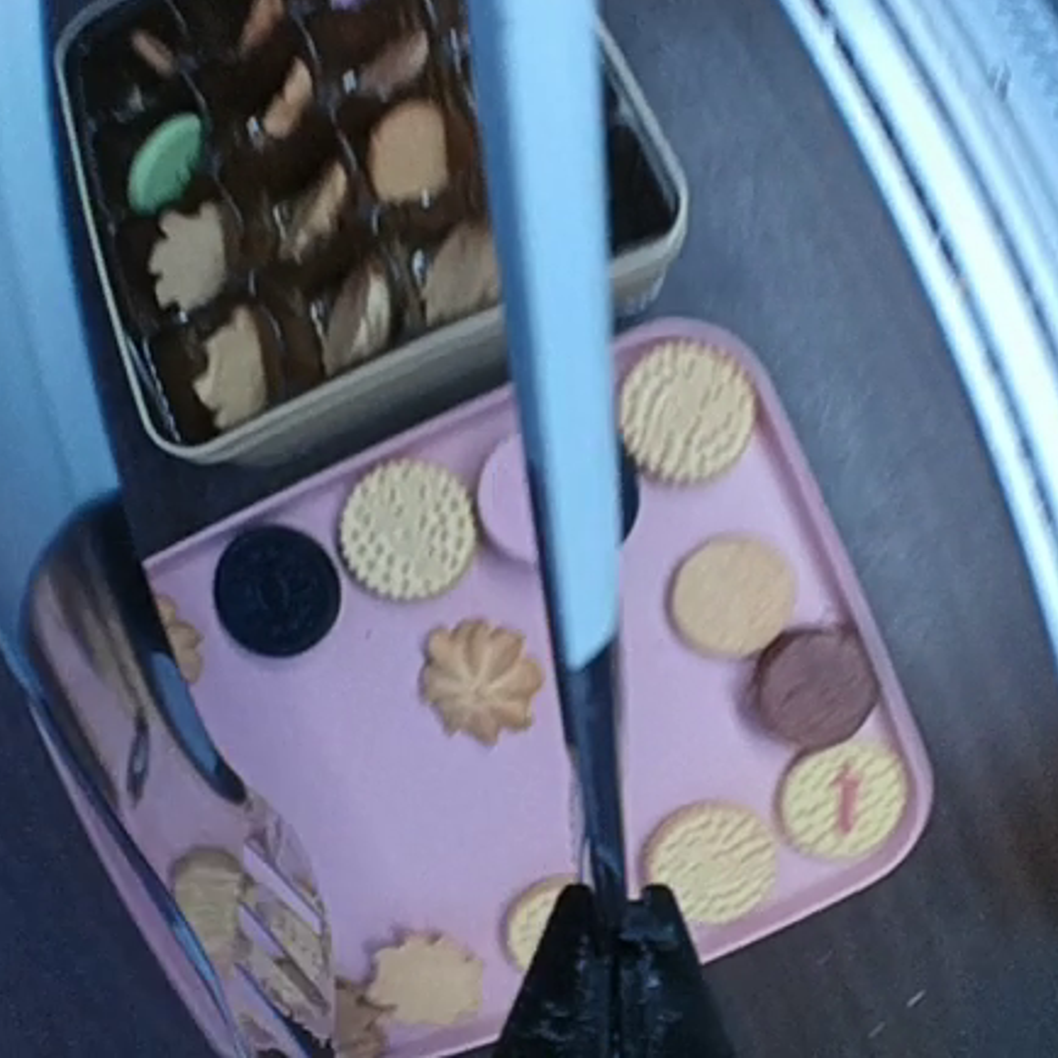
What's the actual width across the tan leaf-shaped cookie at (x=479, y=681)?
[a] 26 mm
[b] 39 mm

[b]

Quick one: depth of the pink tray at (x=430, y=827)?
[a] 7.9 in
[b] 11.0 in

[b]

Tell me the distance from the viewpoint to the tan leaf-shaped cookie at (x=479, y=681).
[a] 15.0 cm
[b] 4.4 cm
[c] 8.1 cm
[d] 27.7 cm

[d]

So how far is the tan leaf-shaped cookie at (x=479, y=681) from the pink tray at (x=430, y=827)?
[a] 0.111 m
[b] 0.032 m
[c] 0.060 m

[c]

